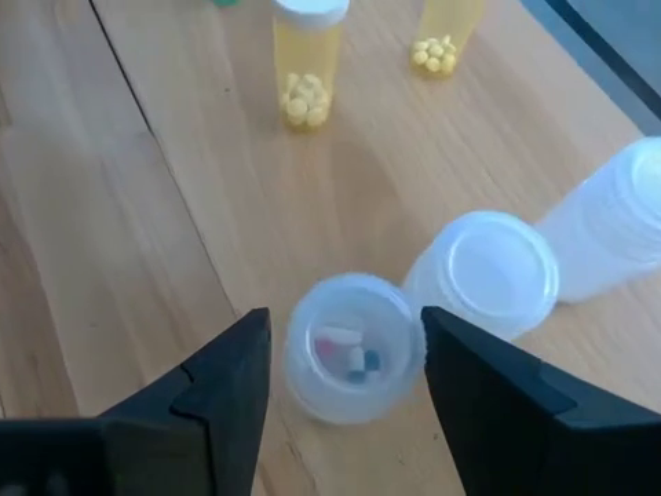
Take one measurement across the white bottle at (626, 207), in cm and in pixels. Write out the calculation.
Actual size: about 3.3 cm
Edges: (603, 166), (659, 264)
Apparent size = sqrt((659 - 603)^2 + (264 - 166)^2) = 113 px
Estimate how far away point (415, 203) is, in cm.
18.2
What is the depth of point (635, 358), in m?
0.162
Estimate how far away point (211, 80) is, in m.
0.202
